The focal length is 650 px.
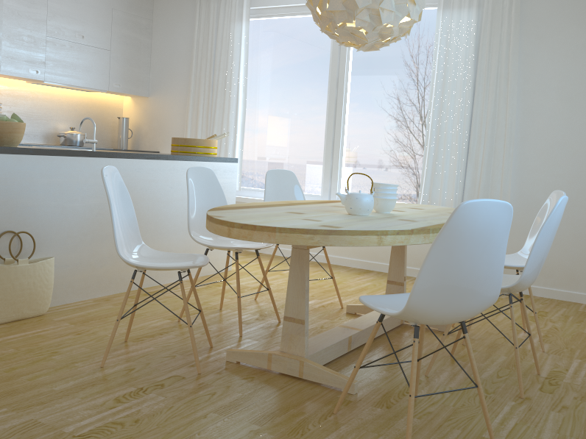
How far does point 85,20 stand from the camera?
637 centimetres

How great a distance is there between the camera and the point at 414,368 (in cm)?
228

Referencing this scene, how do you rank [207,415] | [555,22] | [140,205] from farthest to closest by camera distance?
[555,22]
[140,205]
[207,415]

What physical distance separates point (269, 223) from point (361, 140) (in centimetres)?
364

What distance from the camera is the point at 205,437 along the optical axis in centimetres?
230

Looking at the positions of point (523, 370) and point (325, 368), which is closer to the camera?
point (325, 368)

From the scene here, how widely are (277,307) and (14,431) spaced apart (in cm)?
222

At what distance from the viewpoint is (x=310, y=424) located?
248cm

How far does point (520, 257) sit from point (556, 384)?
39.7 inches

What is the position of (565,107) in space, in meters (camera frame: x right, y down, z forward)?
(2.13, -0.88, 5.07)

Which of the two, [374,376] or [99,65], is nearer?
[374,376]

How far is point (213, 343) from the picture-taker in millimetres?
3425

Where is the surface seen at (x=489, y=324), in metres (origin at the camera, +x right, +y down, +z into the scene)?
(1.26, 0.67, 4.22)

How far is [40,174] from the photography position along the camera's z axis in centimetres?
376

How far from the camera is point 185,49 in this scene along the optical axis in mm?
6962

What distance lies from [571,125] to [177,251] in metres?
3.19

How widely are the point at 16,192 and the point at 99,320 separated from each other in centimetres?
86

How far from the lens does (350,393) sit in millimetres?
2817

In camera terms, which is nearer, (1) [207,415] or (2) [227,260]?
(1) [207,415]

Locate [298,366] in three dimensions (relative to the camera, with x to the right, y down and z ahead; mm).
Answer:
(25, 658, 2943)

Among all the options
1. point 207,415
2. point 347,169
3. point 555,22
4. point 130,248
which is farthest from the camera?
point 347,169

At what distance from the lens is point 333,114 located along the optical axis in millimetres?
6169

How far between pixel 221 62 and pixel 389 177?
2.13 meters
